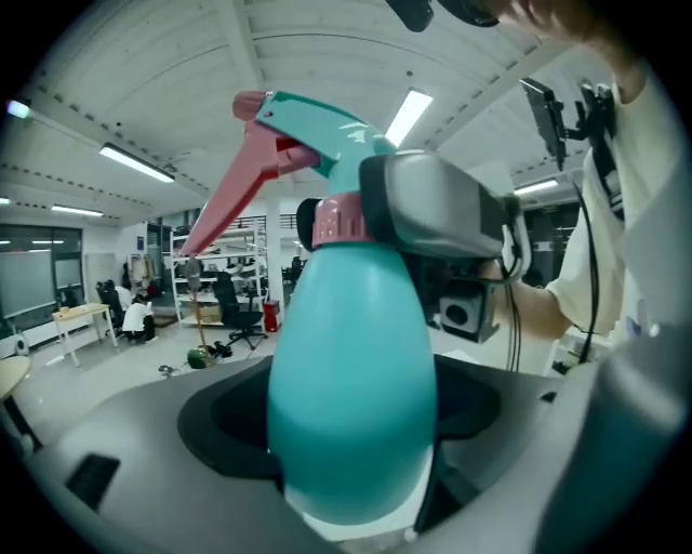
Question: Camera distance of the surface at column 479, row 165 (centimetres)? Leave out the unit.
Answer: 211.8

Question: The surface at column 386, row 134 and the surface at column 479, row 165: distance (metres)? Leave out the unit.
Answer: 2.284

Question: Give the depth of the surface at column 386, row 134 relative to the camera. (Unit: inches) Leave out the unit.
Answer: 51.6

